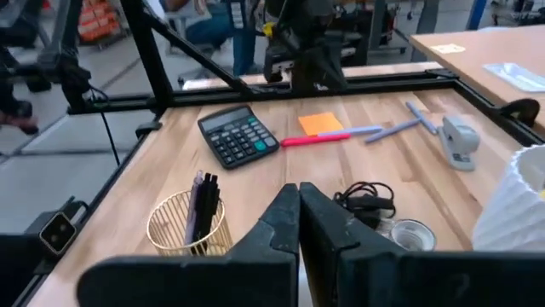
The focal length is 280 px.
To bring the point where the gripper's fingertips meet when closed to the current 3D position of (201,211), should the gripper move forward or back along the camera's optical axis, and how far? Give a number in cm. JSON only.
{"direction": "forward", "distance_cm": 17.9}

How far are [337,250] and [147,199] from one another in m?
0.44

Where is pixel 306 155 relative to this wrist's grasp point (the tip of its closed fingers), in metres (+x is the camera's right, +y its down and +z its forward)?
(0.050, -0.012, 0.386)

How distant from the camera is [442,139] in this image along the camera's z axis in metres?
0.48

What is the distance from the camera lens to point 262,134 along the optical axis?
0.53 m

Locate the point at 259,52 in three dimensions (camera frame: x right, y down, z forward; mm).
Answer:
(-99, -751, 2090)

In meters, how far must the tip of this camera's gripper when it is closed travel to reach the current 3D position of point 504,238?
0.27

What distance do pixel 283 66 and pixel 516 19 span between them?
3972 mm

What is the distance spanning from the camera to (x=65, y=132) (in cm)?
223.0

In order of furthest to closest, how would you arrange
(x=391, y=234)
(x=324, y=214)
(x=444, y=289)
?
(x=391, y=234)
(x=324, y=214)
(x=444, y=289)

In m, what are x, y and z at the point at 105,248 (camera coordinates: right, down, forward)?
(-0.225, 0.130, 0.371)

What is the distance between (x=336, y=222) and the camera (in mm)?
72

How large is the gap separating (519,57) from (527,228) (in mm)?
777

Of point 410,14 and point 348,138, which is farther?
point 410,14

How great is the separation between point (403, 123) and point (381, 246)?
0.54 metres

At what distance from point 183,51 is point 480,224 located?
24.36 inches

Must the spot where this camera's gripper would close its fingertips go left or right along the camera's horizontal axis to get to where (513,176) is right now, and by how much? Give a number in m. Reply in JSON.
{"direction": "right", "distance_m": 0.208}

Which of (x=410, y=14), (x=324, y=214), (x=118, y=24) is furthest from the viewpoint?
(x=118, y=24)

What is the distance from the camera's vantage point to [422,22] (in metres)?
1.90

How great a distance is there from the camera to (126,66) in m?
3.35

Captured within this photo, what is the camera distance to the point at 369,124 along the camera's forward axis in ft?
1.83

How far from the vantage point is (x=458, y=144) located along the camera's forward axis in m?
0.43

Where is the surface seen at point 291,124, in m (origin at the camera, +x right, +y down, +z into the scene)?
(0.041, -0.057, 0.585)

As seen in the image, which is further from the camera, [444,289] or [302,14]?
[302,14]

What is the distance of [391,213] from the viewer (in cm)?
35.9

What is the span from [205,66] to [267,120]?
19.8cm

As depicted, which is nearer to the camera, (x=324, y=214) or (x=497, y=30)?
(x=324, y=214)
